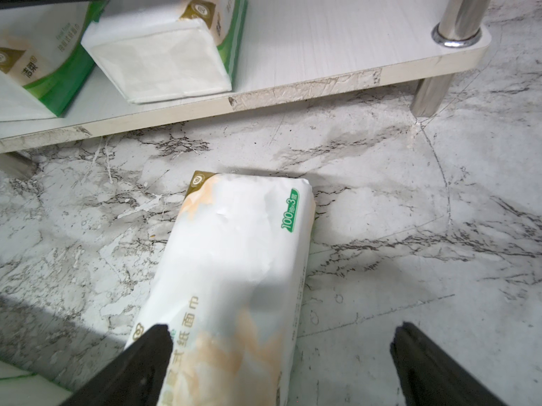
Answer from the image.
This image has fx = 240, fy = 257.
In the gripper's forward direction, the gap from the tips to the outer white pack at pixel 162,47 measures 5 in.
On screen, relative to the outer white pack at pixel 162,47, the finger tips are lower.
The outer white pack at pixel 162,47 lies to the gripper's left.
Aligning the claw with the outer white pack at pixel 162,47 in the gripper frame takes 3 in to the left and 4 in up.
